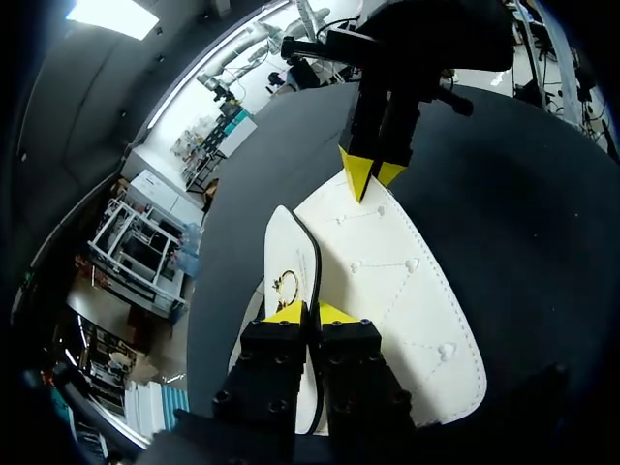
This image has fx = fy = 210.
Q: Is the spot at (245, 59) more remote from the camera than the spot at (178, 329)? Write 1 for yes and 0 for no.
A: 0
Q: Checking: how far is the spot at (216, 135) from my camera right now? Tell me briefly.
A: The spot at (216, 135) sits 14 ft from the camera.
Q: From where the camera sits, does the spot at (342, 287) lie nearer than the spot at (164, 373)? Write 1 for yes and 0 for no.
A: 1
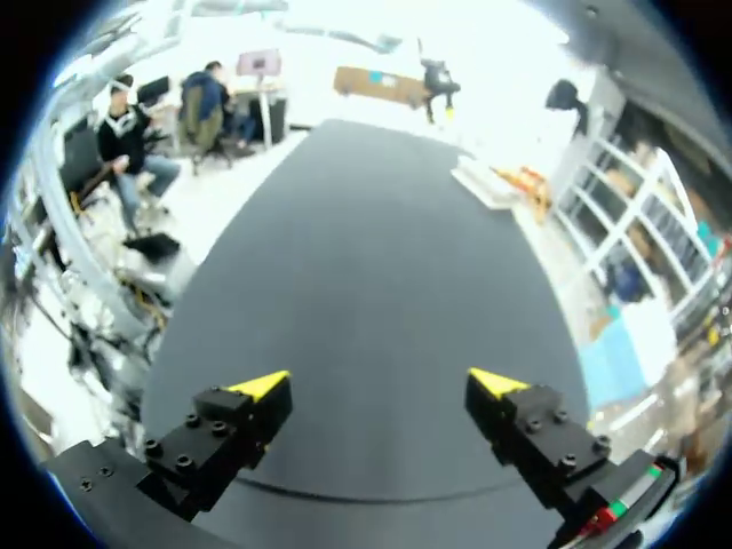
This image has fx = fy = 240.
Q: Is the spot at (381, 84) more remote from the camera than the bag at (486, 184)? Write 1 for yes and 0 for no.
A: 1
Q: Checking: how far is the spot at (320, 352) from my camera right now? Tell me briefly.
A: The spot at (320, 352) sits 1 ft from the camera.
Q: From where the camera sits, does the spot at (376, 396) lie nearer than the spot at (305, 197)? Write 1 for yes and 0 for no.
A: 1
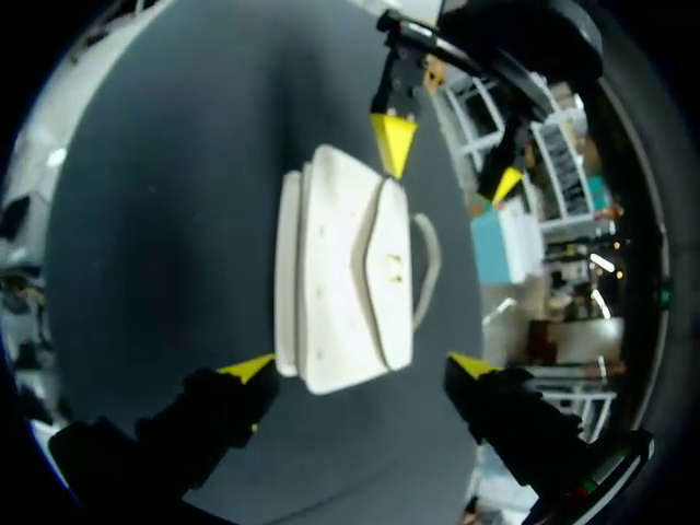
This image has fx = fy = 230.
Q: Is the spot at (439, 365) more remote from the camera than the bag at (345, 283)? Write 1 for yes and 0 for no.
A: 1
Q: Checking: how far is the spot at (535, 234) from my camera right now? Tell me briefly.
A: The spot at (535, 234) sits 4 ft from the camera.
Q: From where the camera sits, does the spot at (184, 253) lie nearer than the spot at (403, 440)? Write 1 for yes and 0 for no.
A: 1
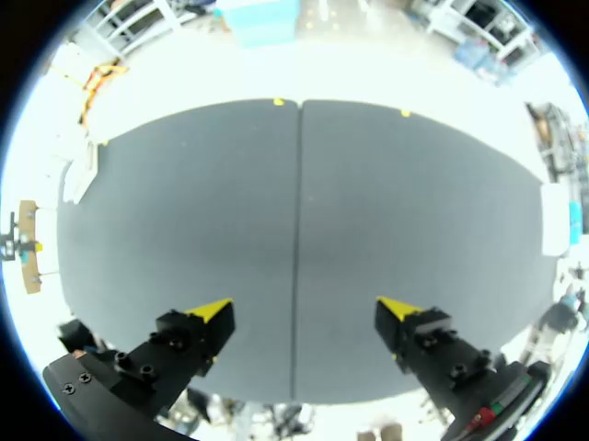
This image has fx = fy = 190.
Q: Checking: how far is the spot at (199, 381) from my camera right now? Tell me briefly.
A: The spot at (199, 381) sits 1 ft from the camera.
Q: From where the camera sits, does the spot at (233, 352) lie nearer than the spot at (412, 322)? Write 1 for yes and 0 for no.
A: 0
